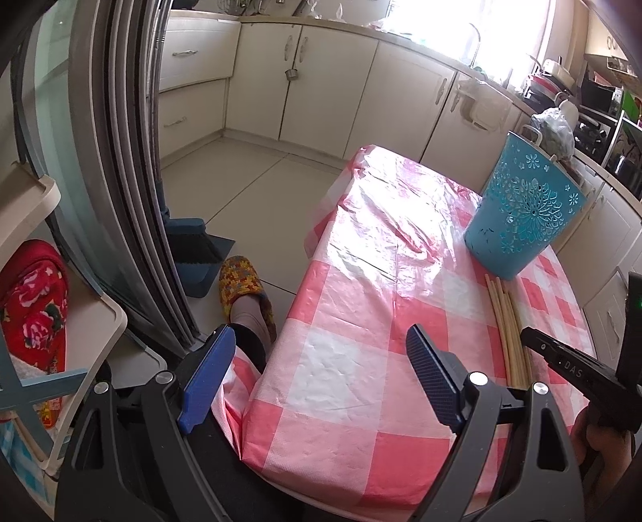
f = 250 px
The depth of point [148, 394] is 57 millimetres.
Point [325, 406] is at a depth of 120 millimetres.
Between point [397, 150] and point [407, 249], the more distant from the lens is point [397, 150].
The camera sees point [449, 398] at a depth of 66 millimetres.
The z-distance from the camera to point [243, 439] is 99 millimetres.
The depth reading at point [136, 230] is 251 millimetres.
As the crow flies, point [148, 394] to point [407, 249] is 239 millimetres.
